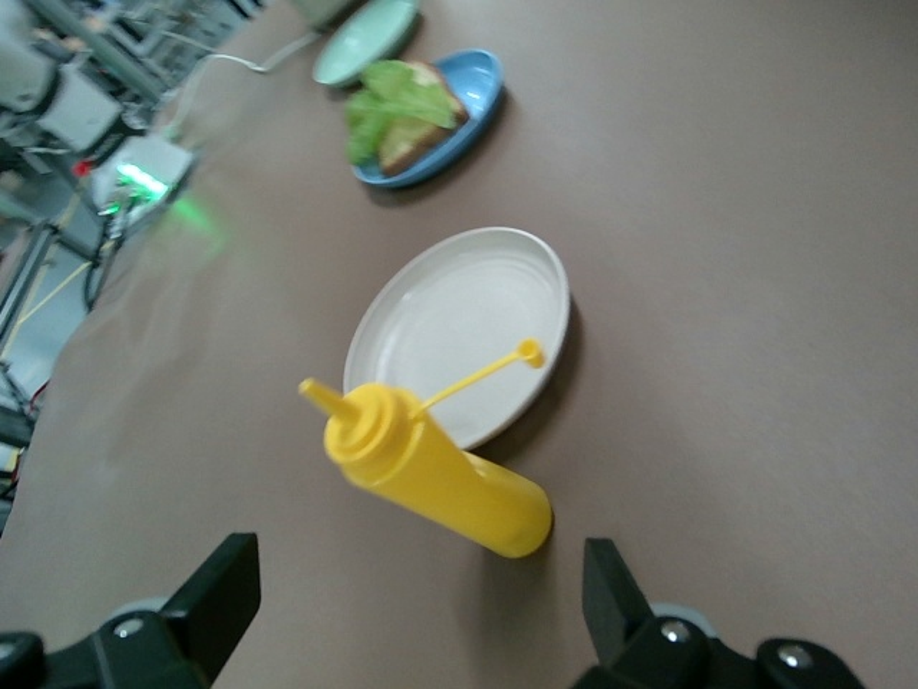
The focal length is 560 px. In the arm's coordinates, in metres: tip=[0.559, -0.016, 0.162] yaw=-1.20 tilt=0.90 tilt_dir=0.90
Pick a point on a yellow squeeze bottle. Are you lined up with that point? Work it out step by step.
Yellow squeeze bottle: at (390, 448)
Going straight down, the gripper lands at: (617, 623)
Error right in the picture ~ -0.033 m
Error up in the picture ~ 0.049 m
Picture right, in the arm's axes = (cos(yaw), sin(yaw)) = (cos(-1.20), sin(-1.20)) = (0.362, -0.932)
Picture up, in the arm's axes = (-sin(yaw), cos(yaw)) = (0.932, 0.362)
Move = error right * picture right + error up * picture up = -0.033 * (0.362, -0.932) + 0.049 * (0.932, 0.362) = (0.034, 0.048) m
Target = tip + move = (0.559, -0.016) + (0.034, 0.048) = (0.593, 0.032) m
Length of the move = sqrt(0.034**2 + 0.048**2) = 0.059 m
Lined up (within 0.02 m)? 0.059 >= 0.02, so no
